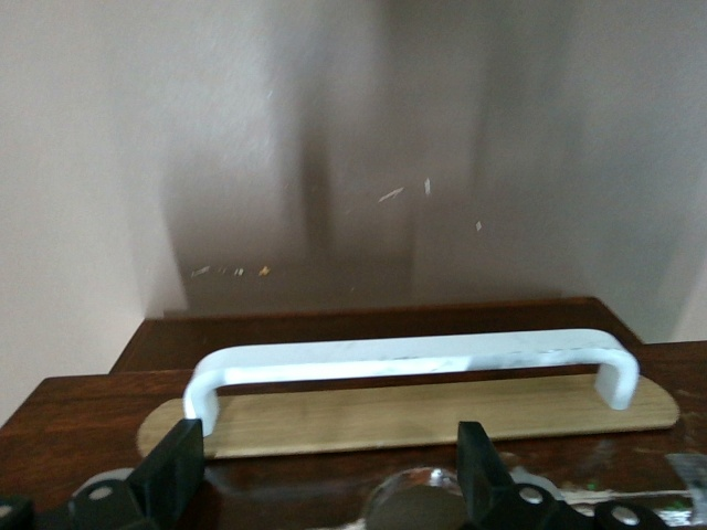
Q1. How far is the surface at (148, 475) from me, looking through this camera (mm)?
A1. 116 mm

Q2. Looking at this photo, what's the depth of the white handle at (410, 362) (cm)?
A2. 14.6 cm

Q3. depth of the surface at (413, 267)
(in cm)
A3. 30.7 cm

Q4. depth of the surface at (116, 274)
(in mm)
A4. 297 mm

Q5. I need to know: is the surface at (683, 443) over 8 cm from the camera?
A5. yes

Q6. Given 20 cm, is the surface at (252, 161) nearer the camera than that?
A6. no

